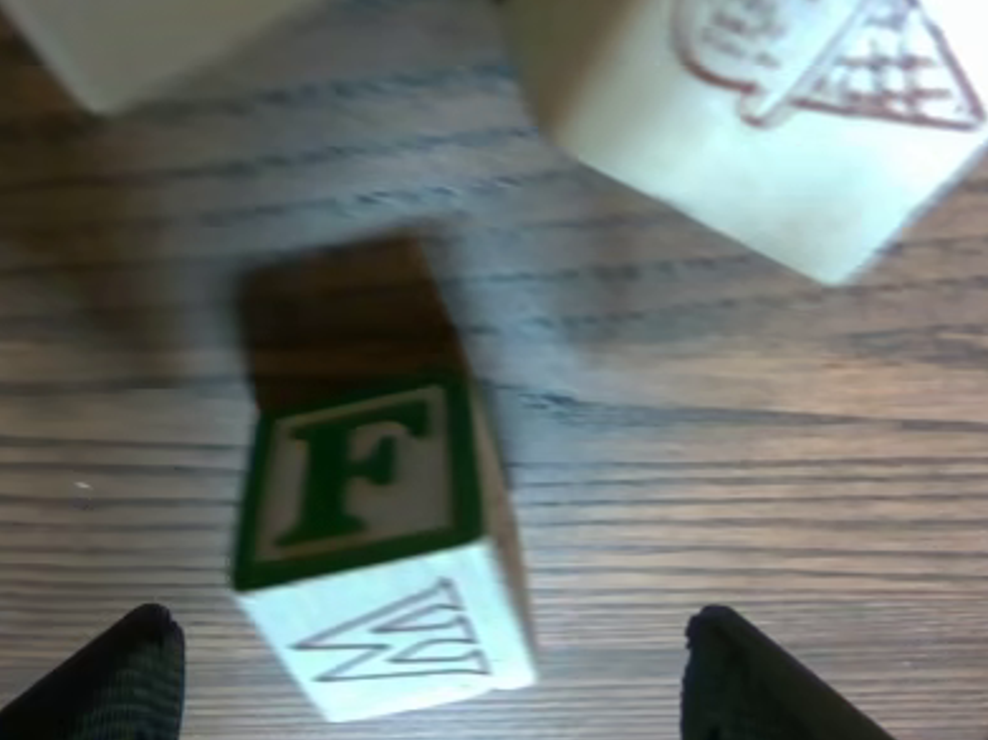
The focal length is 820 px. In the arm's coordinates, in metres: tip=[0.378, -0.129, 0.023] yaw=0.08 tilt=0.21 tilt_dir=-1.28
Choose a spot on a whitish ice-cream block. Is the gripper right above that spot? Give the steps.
Whitish ice-cream block: pixel (784, 54)
Where the gripper would land: (410, 650)
Error right in the picture ≈ 0.025 m
Error up in the picture ≈ 0.068 m
Picture right, in the arm's axes = (cos(yaw), sin(yaw)) = (cos(0.08), sin(0.08)) = (0.997, 0.080)
Picture up, in the arm's axes = (-sin(yaw), cos(yaw)) = (-0.080, 0.997)
Move = error right × picture right + error up × picture up = 0.025 × (0.997, 0.080) + 0.068 × (-0.080, 0.997) = (0.019, 0.070) m
Goal = tip + move = (0.378, -0.129) + (0.019, 0.070) = (0.397, -0.059) m
Length of the move = √(0.019² + 0.070²) = 0.073 m
Lined up (within 0.02 m)? 0.073 ≥ 0.02, so no
